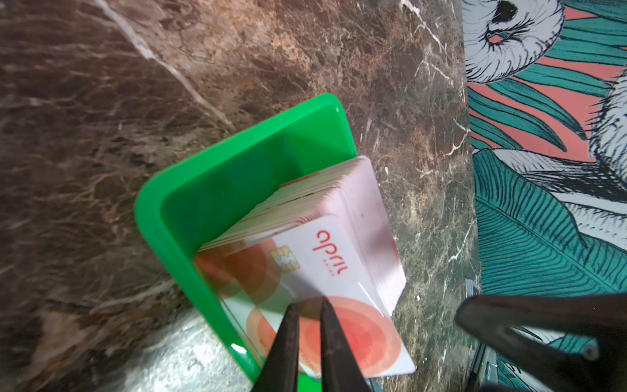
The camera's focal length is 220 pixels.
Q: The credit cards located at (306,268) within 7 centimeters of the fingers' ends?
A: yes
